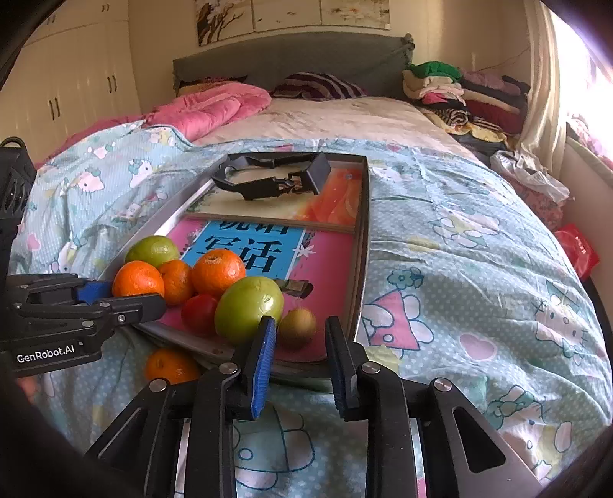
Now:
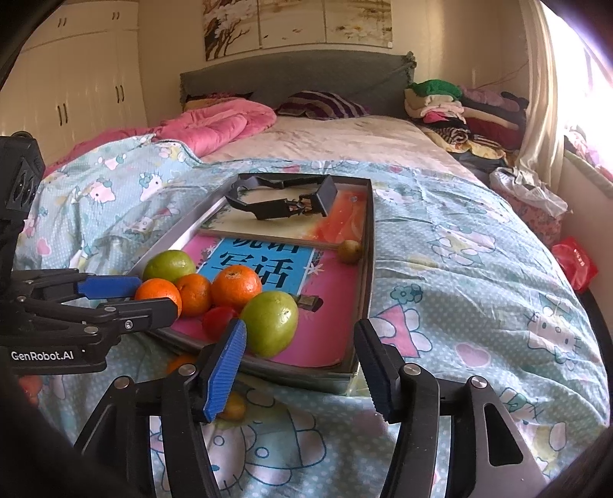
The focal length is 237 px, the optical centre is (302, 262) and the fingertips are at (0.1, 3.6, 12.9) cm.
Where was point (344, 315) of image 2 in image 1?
[336, 301]
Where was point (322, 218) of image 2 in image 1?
[313, 196]
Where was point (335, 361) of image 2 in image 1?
[323, 356]
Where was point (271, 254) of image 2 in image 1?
[259, 236]
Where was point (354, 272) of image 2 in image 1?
[347, 254]
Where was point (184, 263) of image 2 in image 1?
[166, 249]
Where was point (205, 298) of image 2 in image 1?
[185, 286]
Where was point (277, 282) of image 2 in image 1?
[264, 266]
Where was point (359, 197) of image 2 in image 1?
[354, 174]
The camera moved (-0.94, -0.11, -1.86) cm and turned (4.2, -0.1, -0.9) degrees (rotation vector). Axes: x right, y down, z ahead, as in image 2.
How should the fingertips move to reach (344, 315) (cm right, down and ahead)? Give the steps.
Match in image 1: (336, 301)
Lens distortion: small
Without the rotation = (336, 301) rotated by (-4.2, 0.1, 0.9) degrees = (336, 320)
Shift in x = 336 - 344 = -8 px, too small to triangulate
Depth ≈ 18.8 cm
Right of the camera = (x - centre x) * depth / focal length = (344 - 302) * 18.8 / 237 = 3.3 cm
Down from the camera = (y - centre y) * depth / focal length = (315 - 262) * 18.8 / 237 = 4.2 cm
From the fingertips = (right, down, depth) - fingertips = (3.3, 4.2, 18.8) - (0.1, 3.6, 12.9) = (3.2, 0.6, 5.9) cm
Would the fingertips close on that exact spot? no
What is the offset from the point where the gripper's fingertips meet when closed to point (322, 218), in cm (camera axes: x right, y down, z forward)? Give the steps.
Match in image 1: (313, 196)
Lens distortion: small
Without the rotation = (313, 196) rotated by (-4.2, 0.1, 0.9) degrees = (314, 215)
Shift in x = 314 - 322 = -8 px, too small to triangulate
Depth ≈ 28.7 cm
Right of the camera ≈ 2.4 cm
Down from the camera ≈ -5.5 cm
From the fingertips = (right, down, depth) - fingertips = (2.4, -5.5, 28.7) - (0.1, 3.6, 12.9) = (2.3, -9.1, 15.8) cm
Would the fingertips close on that exact spot? no
